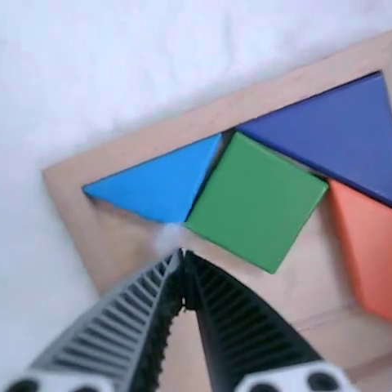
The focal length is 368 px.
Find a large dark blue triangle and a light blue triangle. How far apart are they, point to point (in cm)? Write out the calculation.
Large dark blue triangle: pixel (339, 135), depth: about 11.4 cm
Light blue triangle: pixel (158, 182), depth: about 11.5 cm
Offset across the image: about 5.8 cm
Depth offset = 11.5 - 11.4 = 0.1 cm
Straight-line distance = sqrt(offset across the image^2 + depth offset^2) = sqrt(5.8^2 + 0.1^2) = 5.8 cm
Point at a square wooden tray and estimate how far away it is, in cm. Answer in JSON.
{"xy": [221, 114], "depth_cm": 11.2}
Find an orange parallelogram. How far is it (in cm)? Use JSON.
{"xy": [388, 261], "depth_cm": 12.1}
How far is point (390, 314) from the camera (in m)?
0.124
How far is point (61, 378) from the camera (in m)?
0.073
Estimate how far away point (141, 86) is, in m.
0.118
